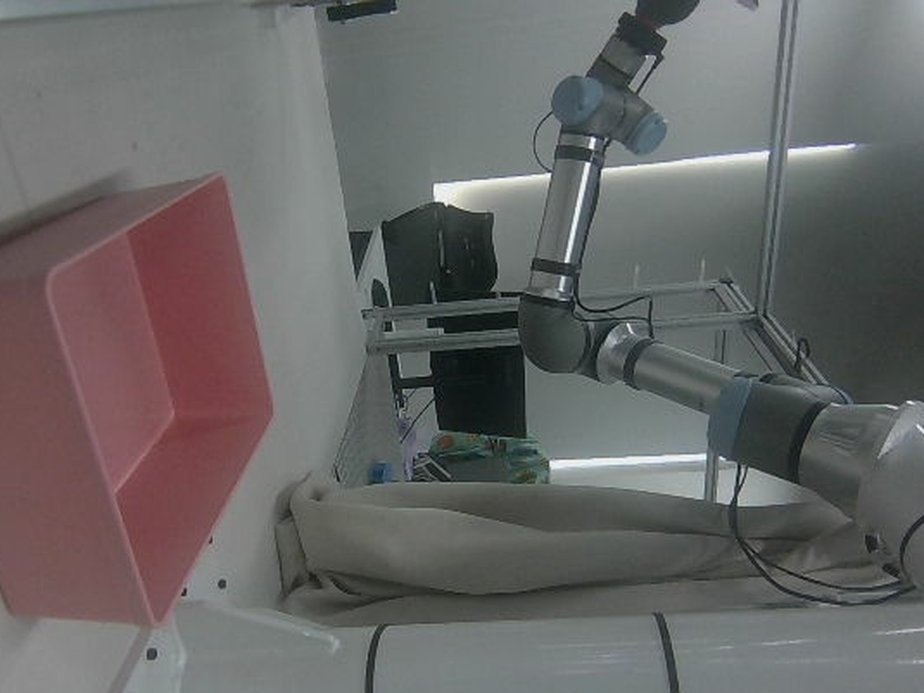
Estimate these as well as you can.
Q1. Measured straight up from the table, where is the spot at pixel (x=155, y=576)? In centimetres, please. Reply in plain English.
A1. Its height is 8.0 cm.

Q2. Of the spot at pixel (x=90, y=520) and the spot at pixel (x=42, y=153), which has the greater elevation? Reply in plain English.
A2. It's the spot at pixel (x=90, y=520).

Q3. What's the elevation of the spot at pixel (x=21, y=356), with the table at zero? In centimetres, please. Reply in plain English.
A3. Its height is 7.3 cm.

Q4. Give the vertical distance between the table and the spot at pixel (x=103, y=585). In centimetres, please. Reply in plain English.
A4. Its height is 7.4 cm.

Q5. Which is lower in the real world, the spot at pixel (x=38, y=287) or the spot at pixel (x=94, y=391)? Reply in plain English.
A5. The spot at pixel (x=94, y=391) is lower.

